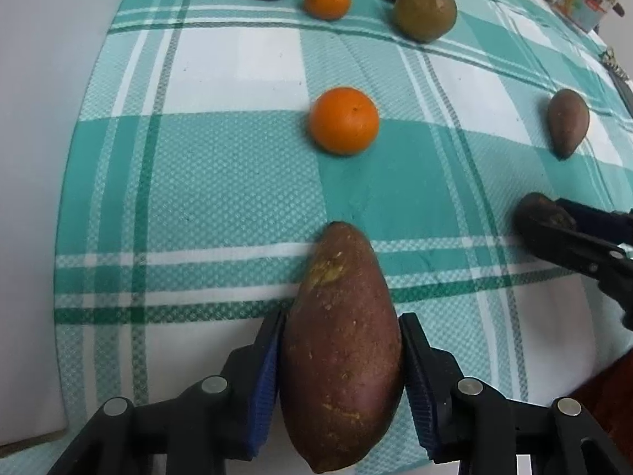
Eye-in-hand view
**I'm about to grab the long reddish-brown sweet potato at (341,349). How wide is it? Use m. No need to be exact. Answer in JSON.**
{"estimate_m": 0.04}

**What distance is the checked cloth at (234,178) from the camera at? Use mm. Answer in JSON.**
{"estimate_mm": 141}

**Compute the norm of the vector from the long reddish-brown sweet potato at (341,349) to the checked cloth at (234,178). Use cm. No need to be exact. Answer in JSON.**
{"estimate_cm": 9}

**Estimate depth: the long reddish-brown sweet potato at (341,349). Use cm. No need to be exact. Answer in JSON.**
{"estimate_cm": 9}

